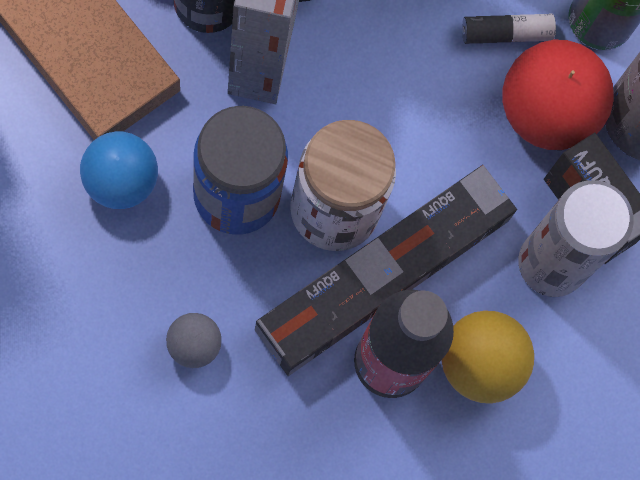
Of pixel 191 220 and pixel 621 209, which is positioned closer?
pixel 621 209

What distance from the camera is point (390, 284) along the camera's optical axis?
3.692ft

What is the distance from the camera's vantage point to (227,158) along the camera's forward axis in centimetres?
105.7

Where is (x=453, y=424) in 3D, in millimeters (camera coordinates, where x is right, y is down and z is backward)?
(98, 135, -1140)

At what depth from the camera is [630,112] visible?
1.148 metres

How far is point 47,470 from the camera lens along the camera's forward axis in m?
1.107

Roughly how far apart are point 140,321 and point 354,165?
20.6 centimetres

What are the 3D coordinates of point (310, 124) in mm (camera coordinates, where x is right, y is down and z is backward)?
(-7, -88, -1190)

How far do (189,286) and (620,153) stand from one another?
0.348 meters

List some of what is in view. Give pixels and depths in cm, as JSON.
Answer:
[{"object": "battery", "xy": [508, 28], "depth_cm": 120.2}, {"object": "ball", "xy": [193, 340], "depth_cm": 110.0}]

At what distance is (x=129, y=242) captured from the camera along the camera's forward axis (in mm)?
1155

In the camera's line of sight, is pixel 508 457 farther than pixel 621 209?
Yes

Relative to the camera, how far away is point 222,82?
119.3 cm

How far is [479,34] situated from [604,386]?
0.285m

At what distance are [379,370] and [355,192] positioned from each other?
0.123 m

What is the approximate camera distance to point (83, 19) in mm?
1168

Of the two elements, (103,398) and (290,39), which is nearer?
(103,398)

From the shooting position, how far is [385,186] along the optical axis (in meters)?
1.058
